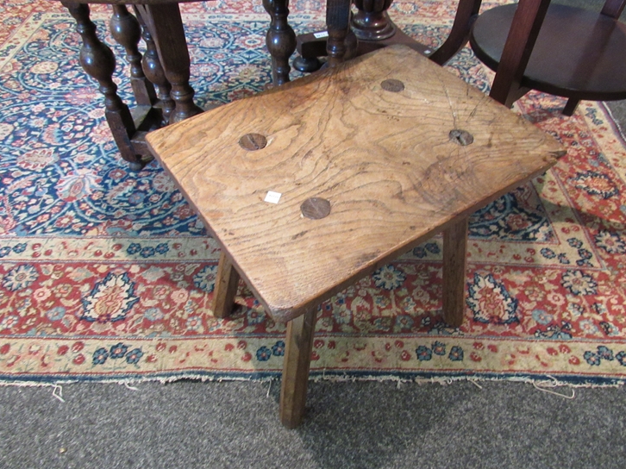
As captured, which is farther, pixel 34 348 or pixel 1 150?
pixel 1 150

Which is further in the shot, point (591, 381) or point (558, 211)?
point (558, 211)

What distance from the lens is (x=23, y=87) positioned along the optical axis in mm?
1855

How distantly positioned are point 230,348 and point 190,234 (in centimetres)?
41

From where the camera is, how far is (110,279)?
1.18m

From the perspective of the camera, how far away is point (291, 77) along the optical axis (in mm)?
1881

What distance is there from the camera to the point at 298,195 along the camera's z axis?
688 millimetres

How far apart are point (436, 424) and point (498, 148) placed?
0.59m

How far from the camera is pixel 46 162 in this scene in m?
1.51

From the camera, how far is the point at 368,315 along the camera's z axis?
1111 mm

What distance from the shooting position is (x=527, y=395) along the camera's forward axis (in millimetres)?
974

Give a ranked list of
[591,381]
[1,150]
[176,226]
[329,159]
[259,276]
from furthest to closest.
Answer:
[1,150] → [176,226] → [591,381] → [329,159] → [259,276]

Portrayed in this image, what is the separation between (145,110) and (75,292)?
0.74 m

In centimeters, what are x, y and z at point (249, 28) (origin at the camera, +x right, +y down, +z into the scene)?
(-33, -106, 224)

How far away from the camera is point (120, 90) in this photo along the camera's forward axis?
1811 mm

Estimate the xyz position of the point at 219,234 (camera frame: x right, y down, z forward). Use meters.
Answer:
(-0.14, 0.00, 0.64)

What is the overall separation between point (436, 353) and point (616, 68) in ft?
2.79

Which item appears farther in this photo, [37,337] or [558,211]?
[558,211]

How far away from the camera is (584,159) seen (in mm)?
1511

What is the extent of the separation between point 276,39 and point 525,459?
1267 millimetres

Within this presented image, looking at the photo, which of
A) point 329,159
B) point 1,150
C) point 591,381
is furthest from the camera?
point 1,150

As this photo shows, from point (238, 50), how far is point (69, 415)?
1.71 metres

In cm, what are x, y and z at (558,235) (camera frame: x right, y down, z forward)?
(73, 0, 129)
